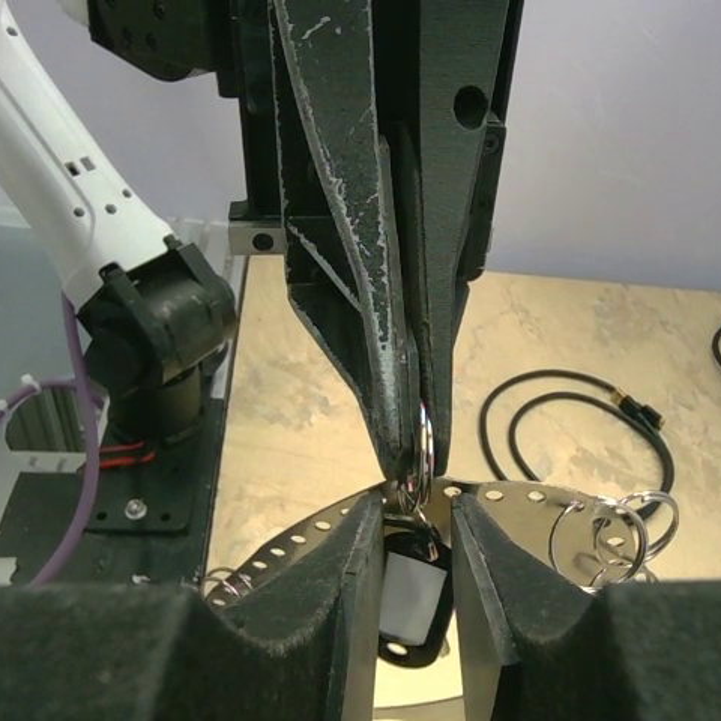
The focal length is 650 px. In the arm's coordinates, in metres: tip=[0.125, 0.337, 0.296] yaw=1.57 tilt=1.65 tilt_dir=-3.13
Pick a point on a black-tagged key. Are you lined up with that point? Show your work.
Black-tagged key: pixel (416, 604)
Going straight down, the gripper lands at: (418, 484)
Offset right in the image ≈ 0.002 m
Offset up in the image ≈ -0.023 m
Image right, in the arm's axes = (cos(yaw), sin(yaw)) = (cos(1.57), sin(1.57)) = (0.001, 1.000)
Image up, in the arm's axes = (-sin(yaw), cos(yaw)) = (-1.000, 0.001)
Move = offset right × image right + offset up × image up = 0.002 × (0.001, 1.000) + (-0.023) × (-1.000, 0.001) = (0.023, 0.002) m
Goal = tip + move = (0.125, 0.337) + (0.023, 0.002) = (0.148, 0.339) m
Length of the move = √(0.023² + 0.002²) = 0.023 m
Lined up (within 0.02 m)? 0.023 ≥ 0.02, so no
